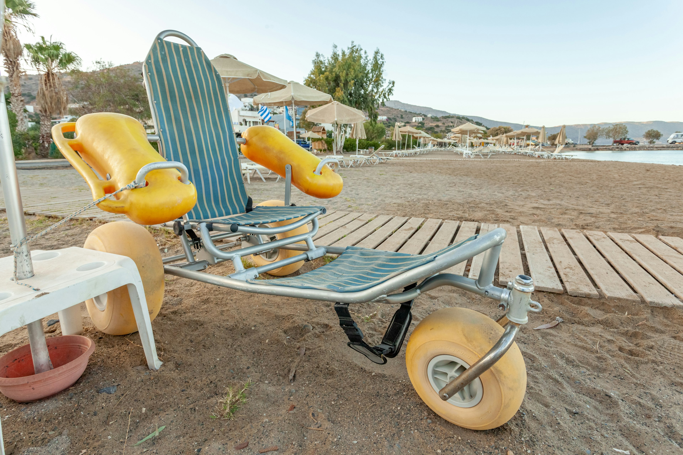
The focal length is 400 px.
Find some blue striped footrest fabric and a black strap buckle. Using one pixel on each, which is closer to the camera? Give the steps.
Blue striped footrest fabric: pixel (357, 270), depth: about 130.1 cm
Black strap buckle: pixel (388, 337), depth: about 116.7 cm
Compare the depths: 116.7 < 130.1
Answer: black strap buckle
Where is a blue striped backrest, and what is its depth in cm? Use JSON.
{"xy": [196, 125], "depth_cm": 185.7}
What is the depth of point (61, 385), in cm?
117.4
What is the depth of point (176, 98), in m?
1.80
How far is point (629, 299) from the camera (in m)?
1.68
